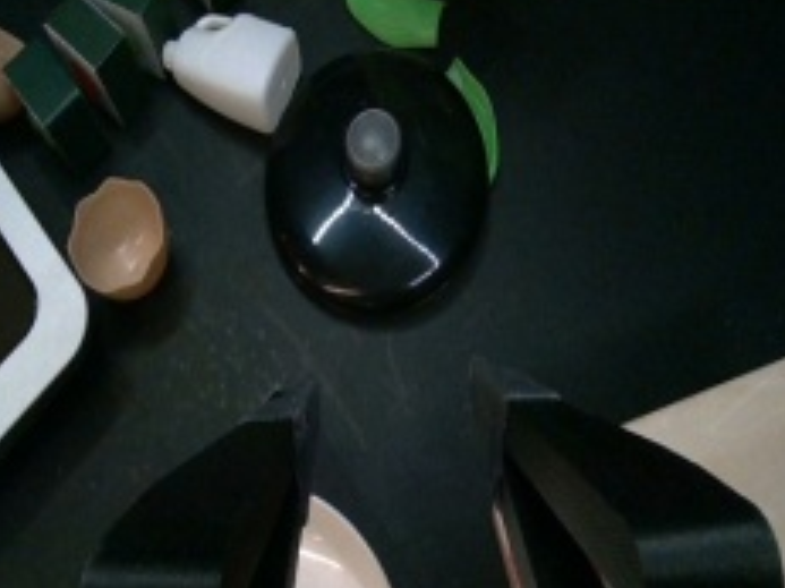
Operator: Could you tell me the width of the black lid at (375,202), in cm?
Robot: approximately 10 centimeters
Operator: How distant is the black lid at (375,202) from the green leaf at (419,22), in cm?
Robot: approximately 9 centimeters
Operator: How far away does the green leaf at (419,22) sit from the point where this was shot, in cm?
Robot: approximately 29 centimeters
